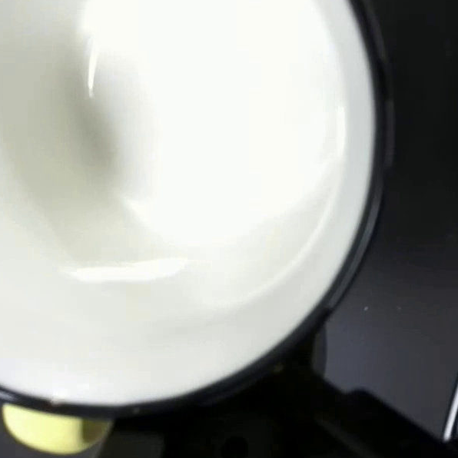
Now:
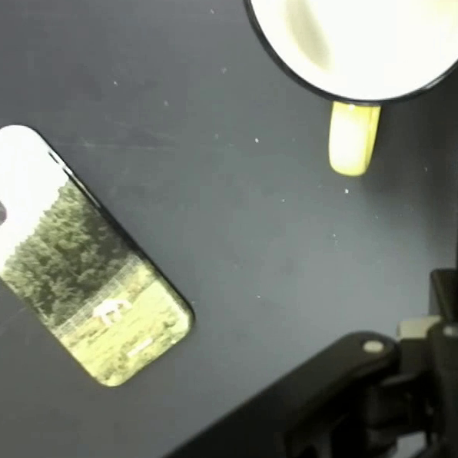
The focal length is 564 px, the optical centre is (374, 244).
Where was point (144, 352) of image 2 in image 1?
out of view
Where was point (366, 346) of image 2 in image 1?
on the gripper
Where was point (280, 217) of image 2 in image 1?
hidden
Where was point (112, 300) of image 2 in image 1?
out of view
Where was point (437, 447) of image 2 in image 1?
on the gripper
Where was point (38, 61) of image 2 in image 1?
out of view
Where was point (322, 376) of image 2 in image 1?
on the gripper
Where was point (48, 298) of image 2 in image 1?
out of view
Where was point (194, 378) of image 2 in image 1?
out of view
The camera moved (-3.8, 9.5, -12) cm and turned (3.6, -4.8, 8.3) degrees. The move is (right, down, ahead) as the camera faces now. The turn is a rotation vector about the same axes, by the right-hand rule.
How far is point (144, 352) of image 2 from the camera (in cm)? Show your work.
Same point in image 1: out of view, so can't triangulate
Depth by eye ≈ 33.7 cm
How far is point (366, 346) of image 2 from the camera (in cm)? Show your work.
Same point in image 1: it moves with the camera, so can't triangulate
Depth by eye ≈ 12.0 cm
